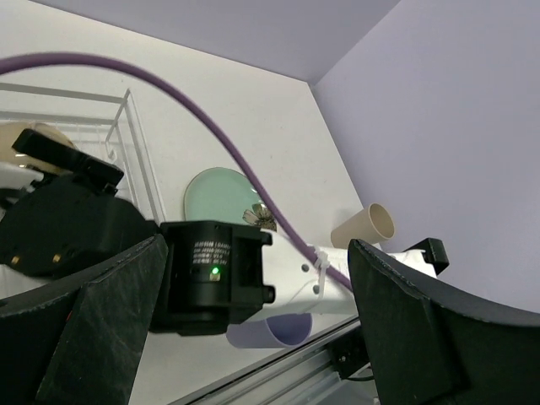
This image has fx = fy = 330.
Q1. Can you tell how far pixel (126, 24) is from the camera?
A1. 680 millimetres

Q2. Camera distance of pixel (44, 381)?
A2. 72 millimetres

Q3. does pixel (369, 176) exceed 400 millimetres in distance from the camera
A3. Yes

Q4. Depth-wise, which is further back, pixel (495, 30) or pixel (173, 191)?
A4. Pixel (495, 30)

Q5. Estimate the distance that separates pixel (173, 191) and pixel (322, 156).
A5. 488 millimetres

Q6. need distance pixel (126, 24) to pixel (369, 176)
A6. 727 millimetres

Q7. How far is pixel (322, 156) from me, looking through this camera?
A7. 936 millimetres

Q8. Check: pixel (462, 339) nearer than 100 millimetres to camera?
A8. Yes

